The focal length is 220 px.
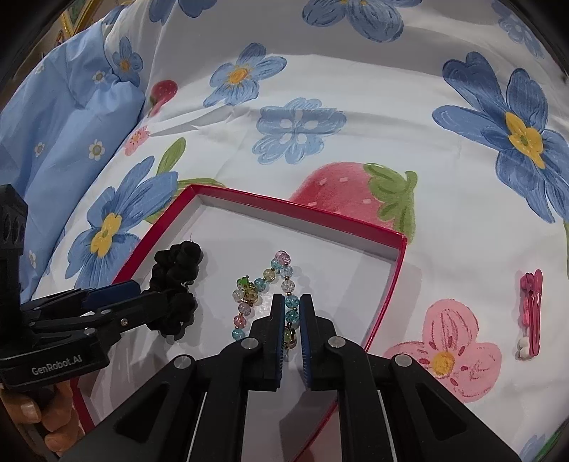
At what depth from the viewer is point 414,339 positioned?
0.340ft

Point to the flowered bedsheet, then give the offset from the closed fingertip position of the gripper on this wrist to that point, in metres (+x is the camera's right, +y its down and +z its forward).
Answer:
[356, 89], offset (0.081, -0.225, 0.081)

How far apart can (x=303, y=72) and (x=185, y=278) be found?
289 mm

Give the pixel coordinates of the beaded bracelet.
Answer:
(265, 294)

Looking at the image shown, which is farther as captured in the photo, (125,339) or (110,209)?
(110,209)

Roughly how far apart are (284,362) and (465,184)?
19.1 cm

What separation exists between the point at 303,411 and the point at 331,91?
312 millimetres

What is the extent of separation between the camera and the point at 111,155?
0.369 m

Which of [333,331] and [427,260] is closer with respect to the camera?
[333,331]

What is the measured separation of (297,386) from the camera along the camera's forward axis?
0.353 ft

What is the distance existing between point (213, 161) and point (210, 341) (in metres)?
0.208

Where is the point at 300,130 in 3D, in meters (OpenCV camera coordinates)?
(0.013, -0.128, 0.224)

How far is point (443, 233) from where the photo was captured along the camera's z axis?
0.408ft

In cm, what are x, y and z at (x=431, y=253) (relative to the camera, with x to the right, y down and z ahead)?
(9.4, 0.6, 12.4)

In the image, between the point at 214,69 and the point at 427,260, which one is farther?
the point at 214,69

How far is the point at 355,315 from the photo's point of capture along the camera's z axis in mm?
123

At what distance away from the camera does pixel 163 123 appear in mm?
329

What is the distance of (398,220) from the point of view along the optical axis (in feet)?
0.461

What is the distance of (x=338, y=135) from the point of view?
20.1 cm

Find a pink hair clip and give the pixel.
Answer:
[532,302]
